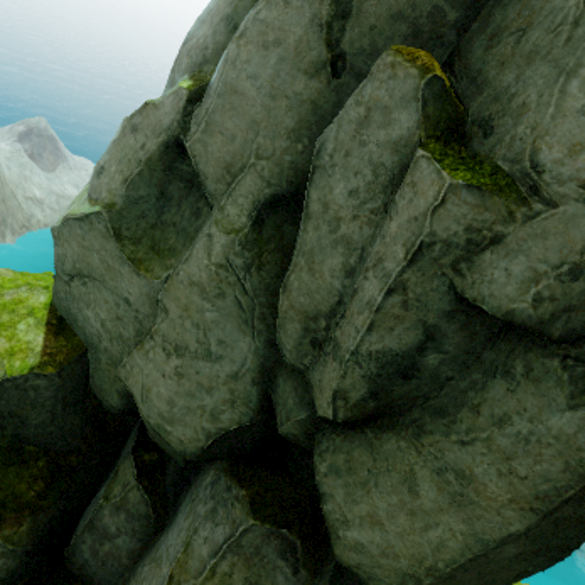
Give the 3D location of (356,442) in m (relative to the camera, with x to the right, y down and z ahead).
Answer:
(0.66, 1.59, 5.91)

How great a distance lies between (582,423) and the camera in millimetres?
4473

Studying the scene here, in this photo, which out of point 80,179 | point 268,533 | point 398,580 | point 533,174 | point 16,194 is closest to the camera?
point 533,174

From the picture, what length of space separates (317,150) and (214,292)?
2.17 metres

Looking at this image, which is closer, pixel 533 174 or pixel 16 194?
pixel 533 174

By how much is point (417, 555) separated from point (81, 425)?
6454mm

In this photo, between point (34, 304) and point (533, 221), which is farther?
point (34, 304)

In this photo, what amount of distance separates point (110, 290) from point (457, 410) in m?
5.11

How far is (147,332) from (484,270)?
504 centimetres

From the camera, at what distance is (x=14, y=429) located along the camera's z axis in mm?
8971

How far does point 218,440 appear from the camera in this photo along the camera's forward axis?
725 centimetres

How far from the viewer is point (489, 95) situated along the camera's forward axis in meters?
4.59

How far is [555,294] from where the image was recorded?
4.13 meters

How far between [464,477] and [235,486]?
3439 millimetres

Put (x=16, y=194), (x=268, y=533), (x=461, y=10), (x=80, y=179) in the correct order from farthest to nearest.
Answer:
(x=80, y=179) > (x=16, y=194) > (x=268, y=533) > (x=461, y=10)

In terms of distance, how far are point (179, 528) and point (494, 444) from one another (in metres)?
5.29

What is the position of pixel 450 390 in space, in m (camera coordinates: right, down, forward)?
(1.46, 0.90, 5.19)

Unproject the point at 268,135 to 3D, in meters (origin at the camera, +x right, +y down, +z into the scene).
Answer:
(-0.27, -1.71, 5.77)

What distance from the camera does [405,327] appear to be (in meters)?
4.79

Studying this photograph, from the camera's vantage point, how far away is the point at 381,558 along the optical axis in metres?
6.02

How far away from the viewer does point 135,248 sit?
7157 mm

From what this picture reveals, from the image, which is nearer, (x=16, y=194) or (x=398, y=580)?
(x=398, y=580)

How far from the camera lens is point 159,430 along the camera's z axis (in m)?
7.59
